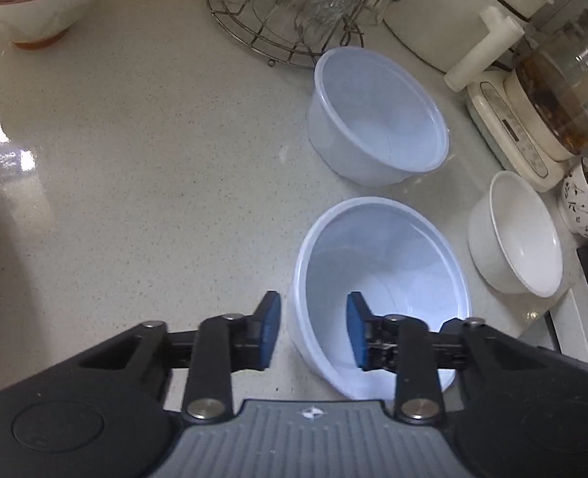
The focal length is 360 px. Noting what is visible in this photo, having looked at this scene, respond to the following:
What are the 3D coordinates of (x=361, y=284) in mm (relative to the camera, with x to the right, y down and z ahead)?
(41, 28, 219)

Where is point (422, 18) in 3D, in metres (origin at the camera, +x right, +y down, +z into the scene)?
(0.149, -0.258, 0.351)

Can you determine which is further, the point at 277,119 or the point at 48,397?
the point at 277,119

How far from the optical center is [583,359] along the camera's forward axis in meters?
0.35

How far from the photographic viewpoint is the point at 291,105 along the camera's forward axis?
0.27 metres

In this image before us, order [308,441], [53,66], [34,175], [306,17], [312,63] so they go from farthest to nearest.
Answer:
[312,63] > [306,17] > [53,66] > [34,175] > [308,441]

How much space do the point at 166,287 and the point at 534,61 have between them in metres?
0.48

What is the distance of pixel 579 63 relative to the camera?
29.2 centimetres

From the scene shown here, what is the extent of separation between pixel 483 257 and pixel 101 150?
0.29 m

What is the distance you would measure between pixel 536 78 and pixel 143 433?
19.69 inches

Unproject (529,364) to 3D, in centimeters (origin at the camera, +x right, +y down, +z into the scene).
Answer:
(5.6, 3.2, 7.1)

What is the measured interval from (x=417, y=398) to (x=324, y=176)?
0.699 ft

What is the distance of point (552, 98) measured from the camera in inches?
13.34

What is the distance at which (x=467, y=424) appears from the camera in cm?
5.3

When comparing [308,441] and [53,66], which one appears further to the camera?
[53,66]

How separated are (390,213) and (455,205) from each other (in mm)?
142

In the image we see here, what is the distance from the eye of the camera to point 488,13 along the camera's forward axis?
0.976 ft

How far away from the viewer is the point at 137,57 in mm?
232

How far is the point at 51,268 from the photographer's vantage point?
0.16 metres

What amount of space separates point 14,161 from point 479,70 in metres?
0.43

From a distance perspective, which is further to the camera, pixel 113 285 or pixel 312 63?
pixel 312 63

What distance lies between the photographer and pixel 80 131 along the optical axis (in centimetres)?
19.6

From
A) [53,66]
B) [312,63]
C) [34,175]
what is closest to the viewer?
[34,175]
